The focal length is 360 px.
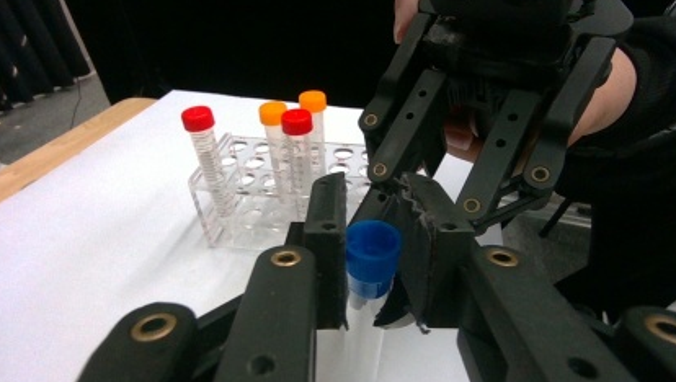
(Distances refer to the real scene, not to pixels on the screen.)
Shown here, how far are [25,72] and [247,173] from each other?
2362 mm

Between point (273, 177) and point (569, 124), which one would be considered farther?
point (273, 177)

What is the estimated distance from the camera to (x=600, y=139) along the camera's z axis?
21.0cm

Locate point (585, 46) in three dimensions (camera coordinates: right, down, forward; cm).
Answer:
(8.6, -5.0, 12.1)

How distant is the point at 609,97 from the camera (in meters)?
0.163

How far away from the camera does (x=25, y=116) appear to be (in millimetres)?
1853

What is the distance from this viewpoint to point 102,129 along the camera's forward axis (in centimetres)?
52.7

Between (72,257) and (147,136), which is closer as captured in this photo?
(72,257)

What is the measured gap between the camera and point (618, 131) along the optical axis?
0.201m

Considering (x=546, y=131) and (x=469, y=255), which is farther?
(x=546, y=131)

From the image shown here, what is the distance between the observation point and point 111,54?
128.7cm

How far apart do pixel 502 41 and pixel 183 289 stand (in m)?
0.274

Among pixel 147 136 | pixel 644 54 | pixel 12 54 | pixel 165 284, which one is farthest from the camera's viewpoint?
pixel 12 54

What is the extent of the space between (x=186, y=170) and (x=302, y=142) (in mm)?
224

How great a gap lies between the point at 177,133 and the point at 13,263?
0.233 metres

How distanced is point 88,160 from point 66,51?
88.97 inches

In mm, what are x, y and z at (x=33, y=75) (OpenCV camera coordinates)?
(-1671, -633, 1941)

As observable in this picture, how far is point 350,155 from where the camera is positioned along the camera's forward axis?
308 millimetres

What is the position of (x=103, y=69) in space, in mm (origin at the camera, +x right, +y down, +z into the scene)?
(-862, -448, 1300)

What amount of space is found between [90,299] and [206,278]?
0.288 feet

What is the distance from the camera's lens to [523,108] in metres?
0.119

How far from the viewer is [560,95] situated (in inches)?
4.49

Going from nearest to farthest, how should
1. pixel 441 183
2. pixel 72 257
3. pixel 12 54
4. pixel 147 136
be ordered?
pixel 72 257 → pixel 441 183 → pixel 147 136 → pixel 12 54
